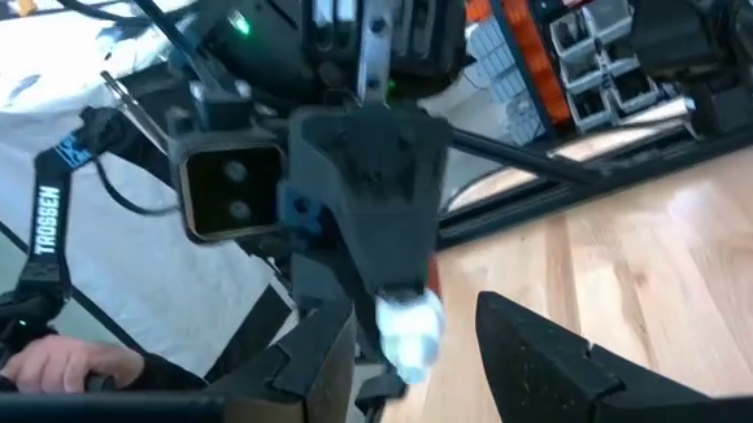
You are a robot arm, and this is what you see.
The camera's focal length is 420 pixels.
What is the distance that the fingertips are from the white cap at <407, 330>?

0.7 centimetres.

